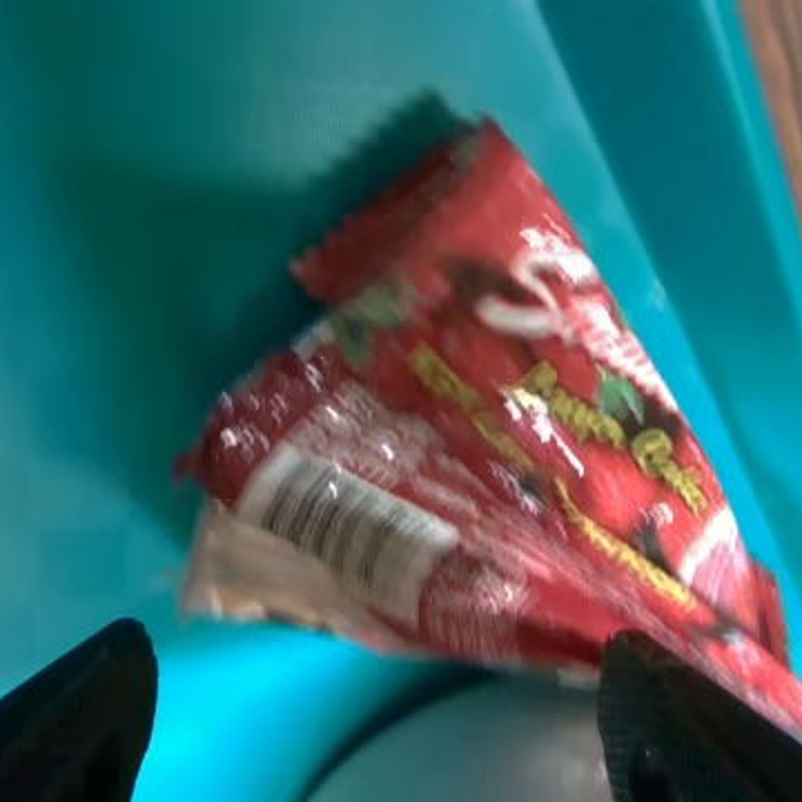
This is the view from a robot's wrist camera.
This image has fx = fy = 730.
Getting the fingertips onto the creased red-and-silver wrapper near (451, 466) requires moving 0.01 meters right, 0.03 meters up and 0.00 meters forward.
